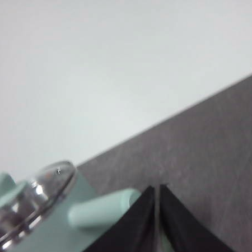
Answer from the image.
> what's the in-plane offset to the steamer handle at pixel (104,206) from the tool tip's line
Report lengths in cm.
Left: 5.1 centimetres / down: 8.3 centimetres
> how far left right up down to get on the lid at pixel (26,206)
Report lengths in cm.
Left: 14.7 centimetres / down: 10.8 centimetres
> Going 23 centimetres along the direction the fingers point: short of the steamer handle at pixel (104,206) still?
No
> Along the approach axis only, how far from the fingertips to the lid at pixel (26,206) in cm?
About 13.3 centimetres
